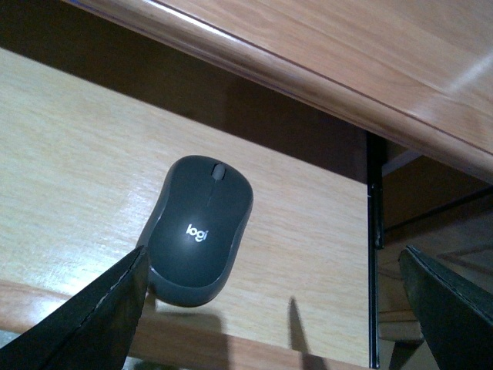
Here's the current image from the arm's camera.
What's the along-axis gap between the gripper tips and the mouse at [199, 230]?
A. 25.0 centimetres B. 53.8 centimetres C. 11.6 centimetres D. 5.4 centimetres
D. 5.4 centimetres
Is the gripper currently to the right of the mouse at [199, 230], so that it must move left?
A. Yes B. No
A. Yes
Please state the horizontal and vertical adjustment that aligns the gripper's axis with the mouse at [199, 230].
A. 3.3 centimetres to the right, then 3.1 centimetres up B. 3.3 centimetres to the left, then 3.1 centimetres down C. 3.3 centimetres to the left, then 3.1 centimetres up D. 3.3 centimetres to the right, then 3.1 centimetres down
B. 3.3 centimetres to the left, then 3.1 centimetres down
